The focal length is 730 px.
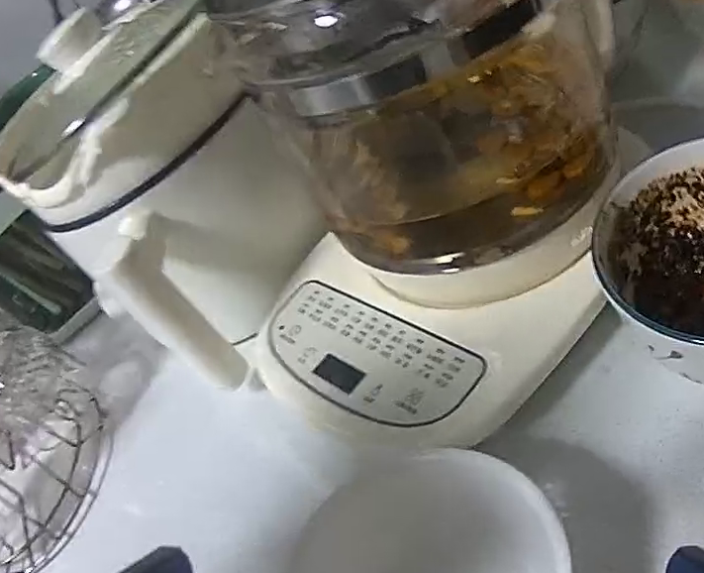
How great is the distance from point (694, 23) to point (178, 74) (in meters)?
0.32

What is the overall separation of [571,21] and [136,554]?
1.175 feet

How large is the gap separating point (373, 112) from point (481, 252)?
3.30 inches

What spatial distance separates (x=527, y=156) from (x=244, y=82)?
122 mm

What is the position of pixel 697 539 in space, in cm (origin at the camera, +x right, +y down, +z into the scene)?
(13.6, 9.9, 25.3)

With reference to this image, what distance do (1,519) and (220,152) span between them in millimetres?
269

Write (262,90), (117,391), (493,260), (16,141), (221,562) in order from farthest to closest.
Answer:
(117,391) > (16,141) > (221,562) > (493,260) > (262,90)

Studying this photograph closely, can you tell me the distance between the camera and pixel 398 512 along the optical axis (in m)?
0.29

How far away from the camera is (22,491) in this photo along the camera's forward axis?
0.43 m

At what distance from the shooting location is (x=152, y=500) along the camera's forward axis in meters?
0.41

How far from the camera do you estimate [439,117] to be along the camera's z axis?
0.27 metres

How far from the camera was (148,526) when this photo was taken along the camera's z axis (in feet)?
1.31

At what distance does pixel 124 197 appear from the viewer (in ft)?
1.25

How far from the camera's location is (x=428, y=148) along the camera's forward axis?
284mm

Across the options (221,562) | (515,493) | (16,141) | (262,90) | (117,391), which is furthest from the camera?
(117,391)

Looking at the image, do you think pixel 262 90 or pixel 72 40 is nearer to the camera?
pixel 262 90

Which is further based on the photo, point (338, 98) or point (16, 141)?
point (16, 141)

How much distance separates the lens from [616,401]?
0.31 meters

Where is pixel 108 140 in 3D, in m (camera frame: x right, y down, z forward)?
(-0.123, -0.075, 0.351)

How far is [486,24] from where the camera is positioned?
25.4cm

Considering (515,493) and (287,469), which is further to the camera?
(287,469)

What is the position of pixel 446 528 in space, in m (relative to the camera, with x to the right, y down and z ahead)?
(0.039, 0.102, 0.296)
